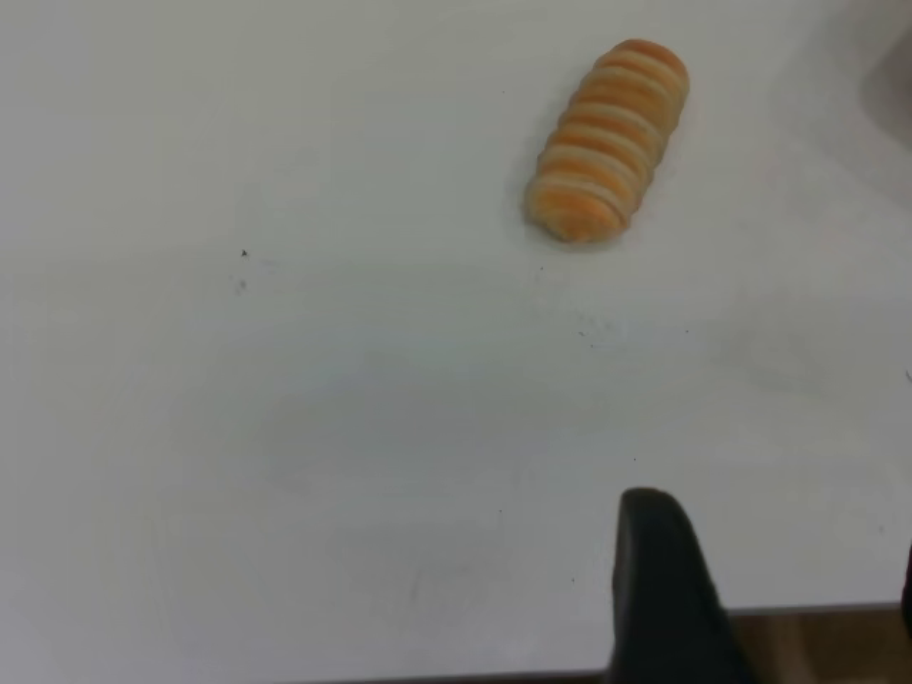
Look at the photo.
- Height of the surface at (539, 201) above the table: 2.6 cm
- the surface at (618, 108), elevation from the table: 4.0 cm
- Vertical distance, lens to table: 42.6 cm
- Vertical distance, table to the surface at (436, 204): 0.0 cm
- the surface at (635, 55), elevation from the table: 3.7 cm
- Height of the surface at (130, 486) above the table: 0.0 cm
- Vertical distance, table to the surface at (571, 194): 3.5 cm
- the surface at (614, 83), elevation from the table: 3.8 cm
